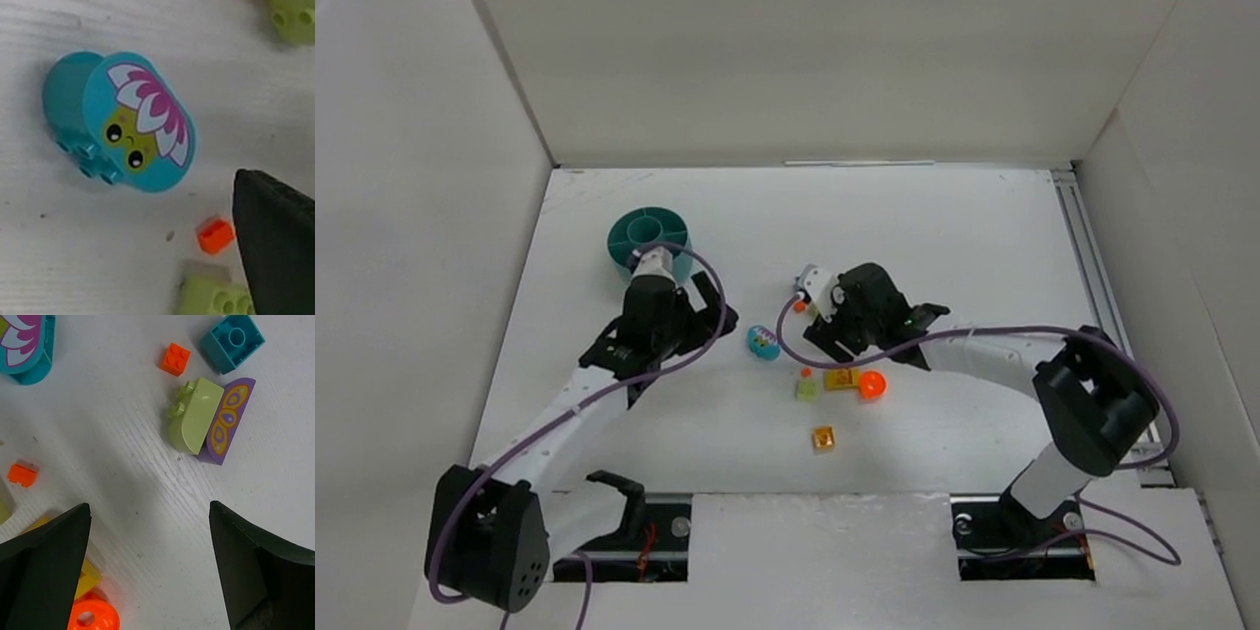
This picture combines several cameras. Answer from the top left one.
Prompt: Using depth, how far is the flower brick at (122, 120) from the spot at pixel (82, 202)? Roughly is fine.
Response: Somewhere around 50 millimeters.

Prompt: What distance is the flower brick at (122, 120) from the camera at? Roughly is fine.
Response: The flower brick at (122, 120) sits about 246 millimeters away.

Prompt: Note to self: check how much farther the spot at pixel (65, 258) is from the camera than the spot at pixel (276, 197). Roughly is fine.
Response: That's about 150 millimeters.

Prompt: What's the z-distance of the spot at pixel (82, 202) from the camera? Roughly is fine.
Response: It's 277 millimeters away.

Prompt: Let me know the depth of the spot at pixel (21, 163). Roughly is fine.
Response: 256 millimeters or so.

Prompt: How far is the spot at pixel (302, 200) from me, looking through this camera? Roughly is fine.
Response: 123 millimeters or so.

